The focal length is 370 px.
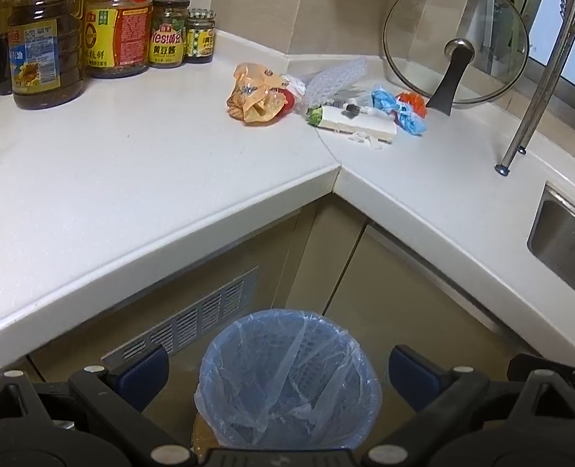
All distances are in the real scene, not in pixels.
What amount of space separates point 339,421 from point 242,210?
371 mm

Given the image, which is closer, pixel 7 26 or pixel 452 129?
pixel 7 26

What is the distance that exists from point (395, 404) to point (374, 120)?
0.434 meters

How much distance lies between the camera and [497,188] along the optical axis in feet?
1.674

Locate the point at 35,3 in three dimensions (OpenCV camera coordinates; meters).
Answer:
(-0.312, -0.299, 0.319)

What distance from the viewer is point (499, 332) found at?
1.208ft

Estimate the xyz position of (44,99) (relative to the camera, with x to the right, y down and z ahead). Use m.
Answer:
(-0.325, -0.188, 0.401)

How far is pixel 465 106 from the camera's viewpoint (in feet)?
2.620

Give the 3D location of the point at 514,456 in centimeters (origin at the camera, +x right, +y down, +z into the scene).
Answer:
(4.3, 4.0, 5.0)

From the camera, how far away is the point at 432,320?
1.433 feet

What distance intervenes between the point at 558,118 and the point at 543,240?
0.973 ft

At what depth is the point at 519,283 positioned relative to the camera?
13.45 inches

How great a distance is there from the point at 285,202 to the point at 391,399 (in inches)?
14.69

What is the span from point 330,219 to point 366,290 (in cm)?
11.0

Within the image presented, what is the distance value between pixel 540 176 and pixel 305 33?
54.9 centimetres

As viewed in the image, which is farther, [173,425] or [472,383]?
[173,425]

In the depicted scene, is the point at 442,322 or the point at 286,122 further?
the point at 286,122

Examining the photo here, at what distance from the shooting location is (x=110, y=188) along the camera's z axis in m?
0.313

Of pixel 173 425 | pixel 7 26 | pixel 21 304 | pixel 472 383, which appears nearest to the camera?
pixel 472 383

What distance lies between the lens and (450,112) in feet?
2.392

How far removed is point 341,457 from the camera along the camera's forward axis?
0.058m

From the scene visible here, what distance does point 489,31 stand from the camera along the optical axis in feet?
2.328

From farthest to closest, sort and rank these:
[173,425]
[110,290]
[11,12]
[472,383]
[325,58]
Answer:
[325,58], [173,425], [11,12], [110,290], [472,383]
